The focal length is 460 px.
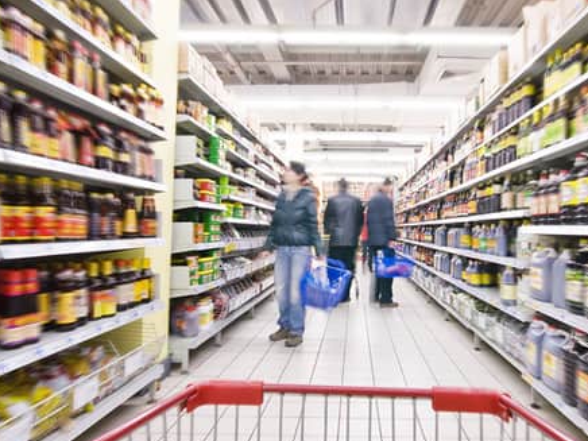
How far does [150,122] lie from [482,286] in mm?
3246

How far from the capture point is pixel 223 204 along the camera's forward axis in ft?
15.8

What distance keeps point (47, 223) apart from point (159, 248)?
1.40 meters

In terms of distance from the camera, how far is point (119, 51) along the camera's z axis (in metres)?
2.80

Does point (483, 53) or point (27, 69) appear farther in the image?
point (483, 53)

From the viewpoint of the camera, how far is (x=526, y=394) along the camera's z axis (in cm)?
301

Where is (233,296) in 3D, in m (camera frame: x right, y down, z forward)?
(-0.61, 0.79, 5.09)

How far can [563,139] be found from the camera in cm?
249

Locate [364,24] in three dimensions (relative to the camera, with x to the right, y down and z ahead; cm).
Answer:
(95, -259, 590)

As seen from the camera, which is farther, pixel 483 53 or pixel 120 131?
pixel 483 53

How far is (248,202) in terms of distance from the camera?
233 inches

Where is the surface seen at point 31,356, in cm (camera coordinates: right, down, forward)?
(-101, 53, 199)

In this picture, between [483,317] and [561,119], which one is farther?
[483,317]

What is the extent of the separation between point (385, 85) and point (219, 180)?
602cm

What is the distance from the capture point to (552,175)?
2649 millimetres

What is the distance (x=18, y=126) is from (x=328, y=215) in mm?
4657

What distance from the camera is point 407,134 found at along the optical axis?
39.4 feet

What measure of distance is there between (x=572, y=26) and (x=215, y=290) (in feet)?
12.0

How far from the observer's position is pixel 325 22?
21.7ft

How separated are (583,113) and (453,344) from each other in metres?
2.77

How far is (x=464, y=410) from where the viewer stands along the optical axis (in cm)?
116

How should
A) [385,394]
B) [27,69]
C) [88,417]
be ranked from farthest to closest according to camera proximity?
[88,417] → [27,69] → [385,394]

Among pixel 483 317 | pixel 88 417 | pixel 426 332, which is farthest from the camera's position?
pixel 426 332
